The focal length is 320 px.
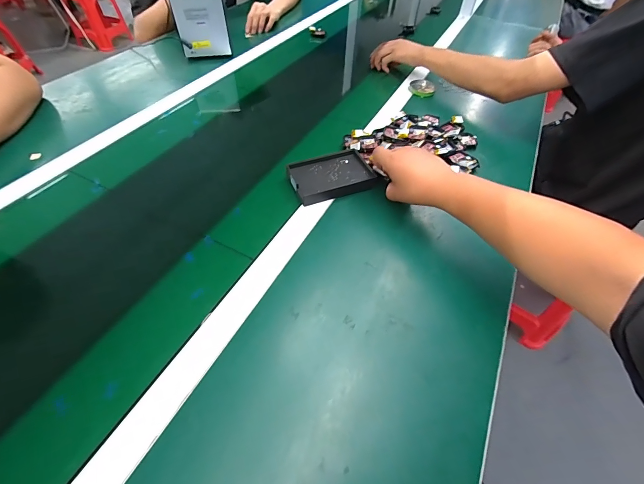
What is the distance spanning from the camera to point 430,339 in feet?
1.32

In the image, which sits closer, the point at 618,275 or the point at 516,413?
the point at 618,275

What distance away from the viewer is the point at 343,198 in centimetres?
54.6

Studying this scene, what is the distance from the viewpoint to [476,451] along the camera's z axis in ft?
1.08

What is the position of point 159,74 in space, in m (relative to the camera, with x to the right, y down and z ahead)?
(-0.444, -0.458, 0.883)

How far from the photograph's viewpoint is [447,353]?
1.288ft

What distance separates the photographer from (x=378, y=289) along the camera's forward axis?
438mm

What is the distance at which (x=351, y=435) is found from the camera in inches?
13.08

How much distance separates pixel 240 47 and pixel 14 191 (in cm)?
77.9

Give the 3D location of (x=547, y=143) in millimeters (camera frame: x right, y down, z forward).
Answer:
(603, -262, 849)

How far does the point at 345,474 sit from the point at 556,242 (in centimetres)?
31.6

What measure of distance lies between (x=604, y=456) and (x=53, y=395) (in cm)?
137.0

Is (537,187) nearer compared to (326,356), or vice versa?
(326,356)

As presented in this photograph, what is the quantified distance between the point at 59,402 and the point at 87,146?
49.7cm

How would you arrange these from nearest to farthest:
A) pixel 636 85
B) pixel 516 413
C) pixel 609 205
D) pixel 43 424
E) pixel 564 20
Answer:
pixel 43 424
pixel 636 85
pixel 609 205
pixel 516 413
pixel 564 20

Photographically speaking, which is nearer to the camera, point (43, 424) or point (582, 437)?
point (43, 424)

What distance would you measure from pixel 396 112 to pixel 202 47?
1.840 ft

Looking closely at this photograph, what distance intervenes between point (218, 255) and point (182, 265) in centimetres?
5.0

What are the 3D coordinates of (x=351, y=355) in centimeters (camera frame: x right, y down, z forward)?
(3.6, 13.6, 38.5)

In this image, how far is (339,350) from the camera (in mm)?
389

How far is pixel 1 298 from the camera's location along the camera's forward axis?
2.470 ft

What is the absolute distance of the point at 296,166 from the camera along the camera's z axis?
1.881 feet

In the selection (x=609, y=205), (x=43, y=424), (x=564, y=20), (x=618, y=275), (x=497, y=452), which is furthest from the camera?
(x=564, y=20)
